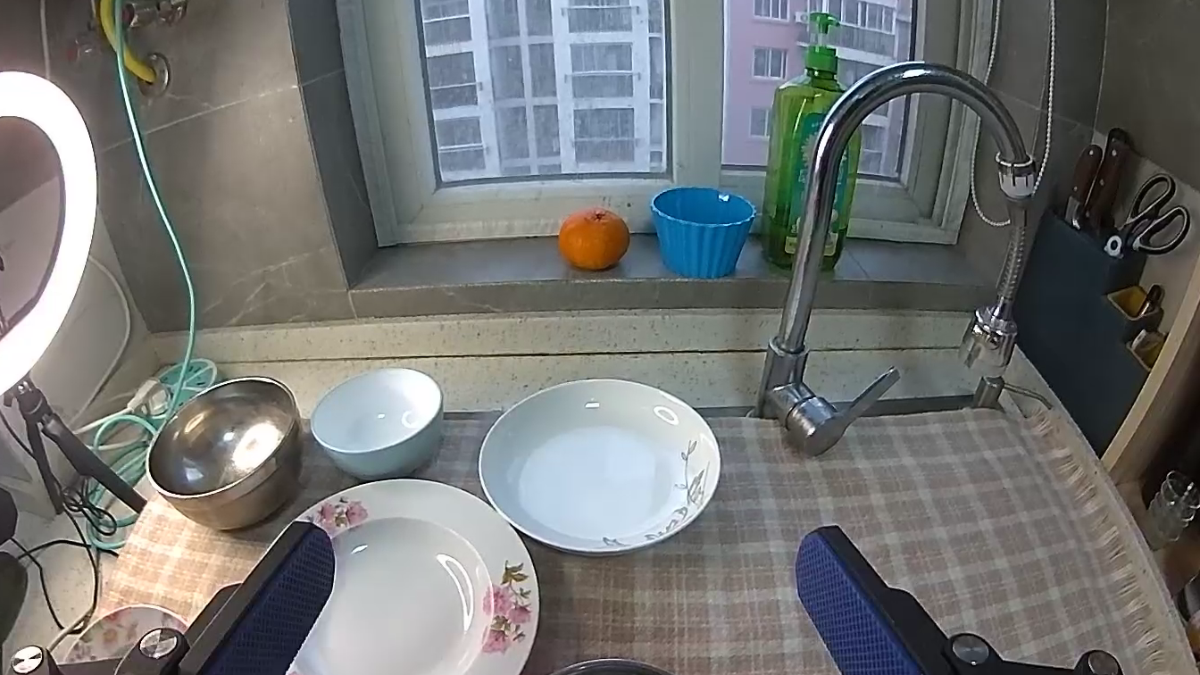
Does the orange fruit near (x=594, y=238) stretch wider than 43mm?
Yes
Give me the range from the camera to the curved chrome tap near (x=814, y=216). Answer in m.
About 0.36m
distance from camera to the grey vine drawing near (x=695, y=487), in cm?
About 40cm
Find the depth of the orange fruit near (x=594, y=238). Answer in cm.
About 56cm
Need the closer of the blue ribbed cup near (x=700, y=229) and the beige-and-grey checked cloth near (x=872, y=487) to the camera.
The beige-and-grey checked cloth
